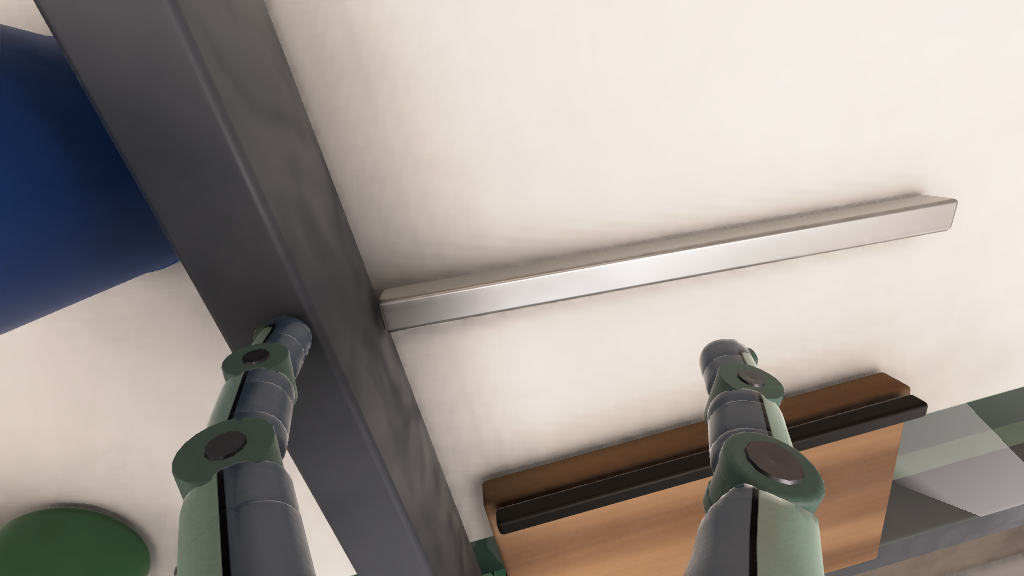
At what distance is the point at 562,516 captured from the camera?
16.1 cm

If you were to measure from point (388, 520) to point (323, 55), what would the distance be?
0.139m

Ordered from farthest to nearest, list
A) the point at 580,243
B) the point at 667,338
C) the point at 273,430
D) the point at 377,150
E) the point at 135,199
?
the point at 667,338
the point at 580,243
the point at 377,150
the point at 135,199
the point at 273,430

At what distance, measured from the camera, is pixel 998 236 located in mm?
172

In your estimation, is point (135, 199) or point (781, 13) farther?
point (781, 13)

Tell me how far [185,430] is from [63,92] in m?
0.126

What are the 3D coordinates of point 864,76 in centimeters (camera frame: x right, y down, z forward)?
(12.6, -7.6, 14.0)

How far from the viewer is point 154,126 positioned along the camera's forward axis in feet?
0.242

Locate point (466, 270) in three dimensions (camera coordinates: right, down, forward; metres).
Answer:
(-0.017, -0.007, 0.146)

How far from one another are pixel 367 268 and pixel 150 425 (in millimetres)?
107

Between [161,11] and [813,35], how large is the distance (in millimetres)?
180

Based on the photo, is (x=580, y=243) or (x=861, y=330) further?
(x=861, y=330)

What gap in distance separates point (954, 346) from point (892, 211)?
0.104 m

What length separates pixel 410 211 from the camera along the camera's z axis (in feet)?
0.445

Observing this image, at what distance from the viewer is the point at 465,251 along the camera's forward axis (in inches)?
5.64

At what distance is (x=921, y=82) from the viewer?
143mm

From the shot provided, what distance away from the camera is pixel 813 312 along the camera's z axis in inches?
6.82

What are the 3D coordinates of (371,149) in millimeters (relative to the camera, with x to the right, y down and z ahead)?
(-46, -45, 127)

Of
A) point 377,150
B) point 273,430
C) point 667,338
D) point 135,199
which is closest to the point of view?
point 273,430

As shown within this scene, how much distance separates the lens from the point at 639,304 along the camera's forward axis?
0.160 m

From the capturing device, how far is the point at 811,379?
0.614 ft

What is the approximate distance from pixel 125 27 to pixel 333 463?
102mm
